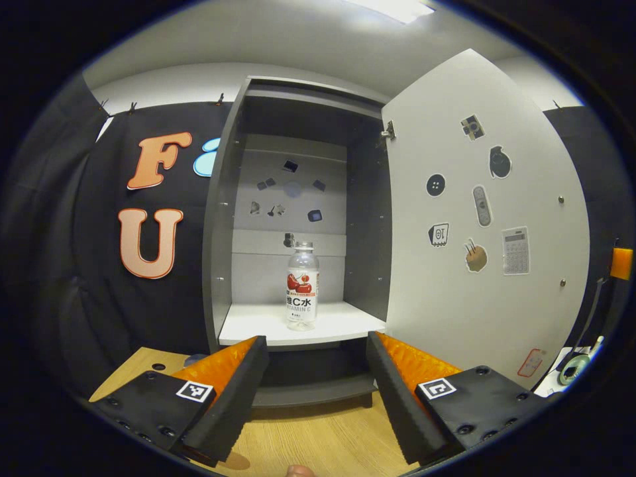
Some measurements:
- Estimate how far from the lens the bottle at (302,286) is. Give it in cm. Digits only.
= 40.0
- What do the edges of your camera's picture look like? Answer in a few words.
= Dark, with curved fisheye distortion
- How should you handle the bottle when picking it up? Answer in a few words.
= Grip gently, keep it upright
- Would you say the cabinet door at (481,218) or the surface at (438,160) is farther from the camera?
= surface at (438,160)
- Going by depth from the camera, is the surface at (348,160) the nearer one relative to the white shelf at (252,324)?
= No
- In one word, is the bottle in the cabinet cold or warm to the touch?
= Unknown
